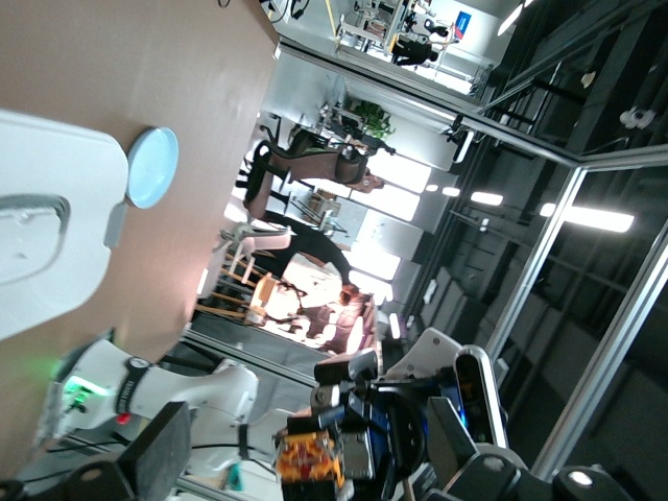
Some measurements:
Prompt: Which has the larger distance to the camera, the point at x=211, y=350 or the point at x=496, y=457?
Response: The point at x=211, y=350, I'd say.

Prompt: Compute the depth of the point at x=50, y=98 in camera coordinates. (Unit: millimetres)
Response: Maybe 569 mm.

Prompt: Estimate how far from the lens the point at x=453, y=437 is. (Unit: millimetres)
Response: 120 mm, roughly.

